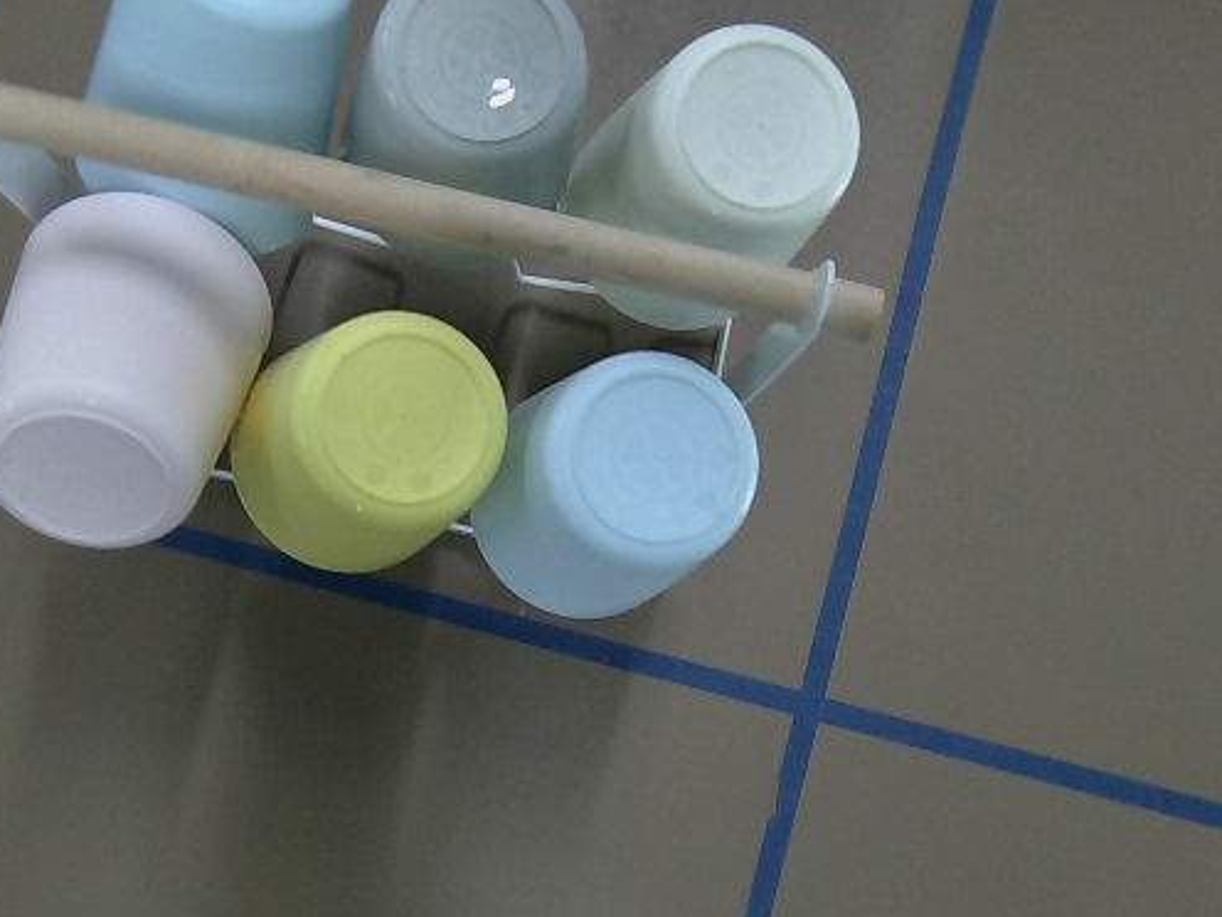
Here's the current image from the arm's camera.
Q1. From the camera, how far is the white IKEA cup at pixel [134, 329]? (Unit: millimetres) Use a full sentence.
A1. From the viewpoint of this photo, the white IKEA cup at pixel [134, 329] is 300 mm away.

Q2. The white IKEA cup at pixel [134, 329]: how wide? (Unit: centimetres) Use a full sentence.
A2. The white IKEA cup at pixel [134, 329] has a width of 6.4 cm.

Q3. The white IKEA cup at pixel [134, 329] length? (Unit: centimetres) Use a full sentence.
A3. At full length, the white IKEA cup at pixel [134, 329] measures close to 9.9 cm.

